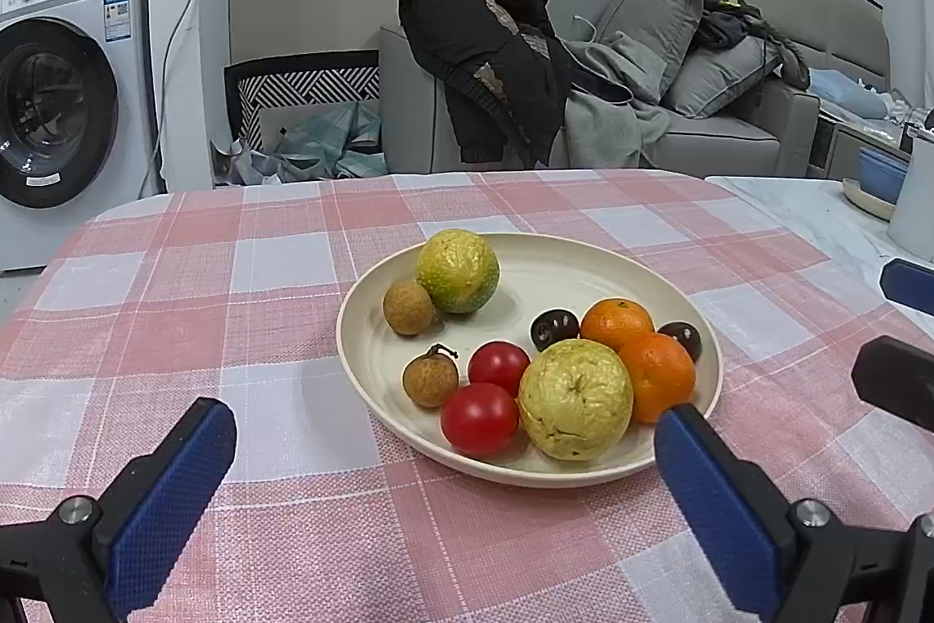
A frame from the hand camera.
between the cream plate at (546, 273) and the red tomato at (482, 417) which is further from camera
the cream plate
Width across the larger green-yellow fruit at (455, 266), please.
4.4 centimetres
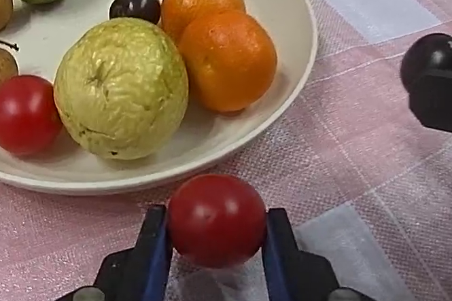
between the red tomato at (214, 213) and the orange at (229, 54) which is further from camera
the orange
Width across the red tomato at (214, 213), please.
2.7 centimetres
